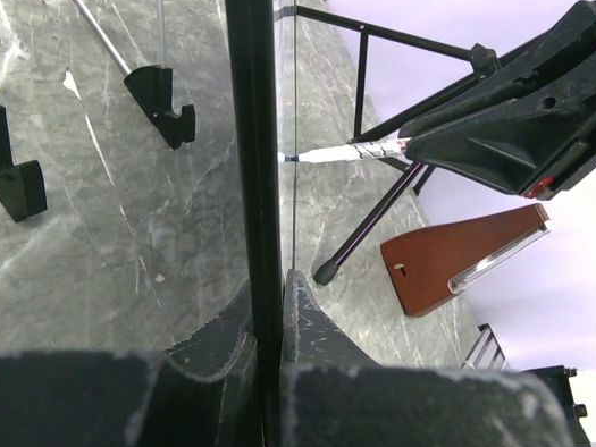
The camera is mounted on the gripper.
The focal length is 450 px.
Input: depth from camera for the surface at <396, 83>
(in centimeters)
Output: 84.7
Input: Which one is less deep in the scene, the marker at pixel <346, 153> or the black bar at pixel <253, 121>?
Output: black bar
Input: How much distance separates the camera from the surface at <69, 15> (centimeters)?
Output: 35.9
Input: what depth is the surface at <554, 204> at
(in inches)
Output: 28.9
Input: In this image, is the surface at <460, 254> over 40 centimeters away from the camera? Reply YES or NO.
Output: YES
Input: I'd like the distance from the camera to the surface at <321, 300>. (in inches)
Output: 18.3
